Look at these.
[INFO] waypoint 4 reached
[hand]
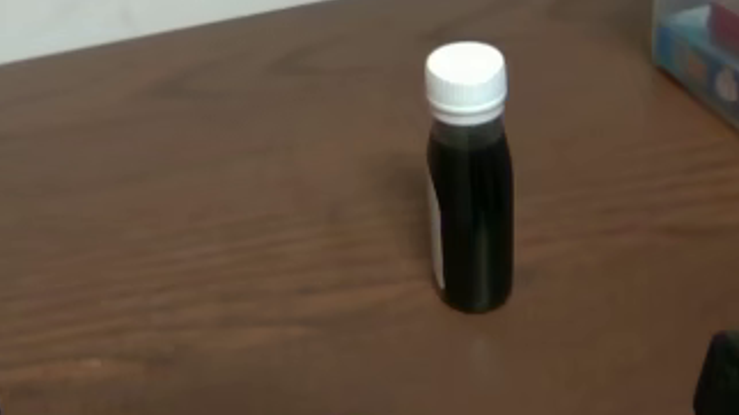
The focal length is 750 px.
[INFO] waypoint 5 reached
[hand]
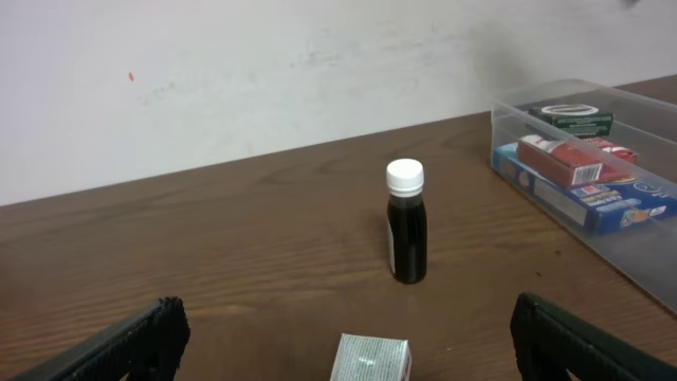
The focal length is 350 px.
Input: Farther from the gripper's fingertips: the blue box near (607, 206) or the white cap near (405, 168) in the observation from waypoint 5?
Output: the blue box
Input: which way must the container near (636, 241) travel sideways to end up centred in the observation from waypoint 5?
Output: left
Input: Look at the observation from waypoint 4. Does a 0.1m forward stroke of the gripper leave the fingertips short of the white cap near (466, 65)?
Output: yes
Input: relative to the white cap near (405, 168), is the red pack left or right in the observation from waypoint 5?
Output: right
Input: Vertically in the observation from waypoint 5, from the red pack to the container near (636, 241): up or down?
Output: down
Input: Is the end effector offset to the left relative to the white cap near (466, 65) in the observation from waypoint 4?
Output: yes
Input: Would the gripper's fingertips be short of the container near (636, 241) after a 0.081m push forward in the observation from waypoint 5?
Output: yes
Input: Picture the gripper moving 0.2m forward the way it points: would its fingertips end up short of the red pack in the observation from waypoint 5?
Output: yes
